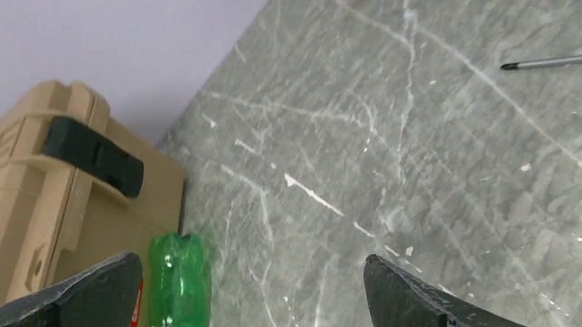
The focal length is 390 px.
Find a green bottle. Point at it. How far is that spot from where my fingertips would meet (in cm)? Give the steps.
Where the fingertips would meet: at (251, 261), depth ~ 14.9 cm
Green bottle: at (179, 266), depth ~ 42.1 cm
Ahead = object depth - fingertip depth = 42.1 - 14.9 = 27.2 cm
Right of the fingertips ~ -8.9 cm
Down from the fingertips ~ 3.8 cm
Straight-line distance = sqrt(ahead**2 + right**2 + down**2) = sqrt(27.2**2 + (-8.9)**2 + 3.8**2) = 28.9 cm
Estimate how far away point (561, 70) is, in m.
0.320
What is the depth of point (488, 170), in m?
0.324
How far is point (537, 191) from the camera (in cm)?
29.7
